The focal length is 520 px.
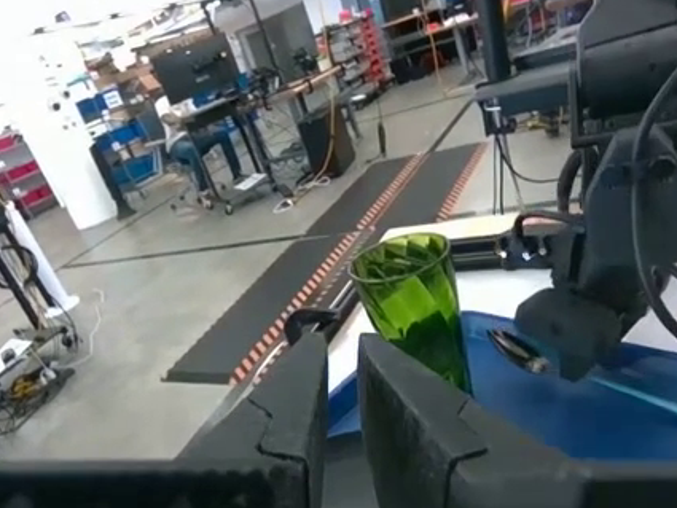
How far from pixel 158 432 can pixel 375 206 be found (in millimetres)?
2198

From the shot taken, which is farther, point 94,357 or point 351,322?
point 94,357

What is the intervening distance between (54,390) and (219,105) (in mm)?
2871

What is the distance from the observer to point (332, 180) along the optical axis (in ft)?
15.363

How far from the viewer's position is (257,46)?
5.467 meters

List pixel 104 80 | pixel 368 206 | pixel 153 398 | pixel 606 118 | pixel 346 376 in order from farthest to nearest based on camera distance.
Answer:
pixel 104 80 > pixel 368 206 > pixel 153 398 > pixel 346 376 > pixel 606 118

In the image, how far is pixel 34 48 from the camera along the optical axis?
512.2 cm

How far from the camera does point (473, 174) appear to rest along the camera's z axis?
3621mm

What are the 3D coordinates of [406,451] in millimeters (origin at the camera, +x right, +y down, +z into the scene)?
(9, 27, 72)

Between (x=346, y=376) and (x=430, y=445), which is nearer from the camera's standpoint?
(x=430, y=445)

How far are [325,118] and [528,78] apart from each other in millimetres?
3797

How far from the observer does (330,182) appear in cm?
464.7

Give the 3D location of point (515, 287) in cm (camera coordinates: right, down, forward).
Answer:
(23.6, 4.5, 71.6)

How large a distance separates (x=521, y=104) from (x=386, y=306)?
0.823 m

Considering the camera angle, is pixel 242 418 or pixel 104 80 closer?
pixel 242 418

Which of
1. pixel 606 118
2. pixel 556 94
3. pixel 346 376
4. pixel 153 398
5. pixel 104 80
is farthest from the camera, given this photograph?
pixel 104 80

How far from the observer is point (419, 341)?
0.476 meters

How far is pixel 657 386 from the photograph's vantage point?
1.489ft

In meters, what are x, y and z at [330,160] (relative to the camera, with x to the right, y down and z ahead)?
(-0.086, -0.868, 4.803)

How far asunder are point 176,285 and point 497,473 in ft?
12.242

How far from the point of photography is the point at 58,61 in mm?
5290

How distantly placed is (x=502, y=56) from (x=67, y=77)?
5578mm

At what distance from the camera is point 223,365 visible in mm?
2430
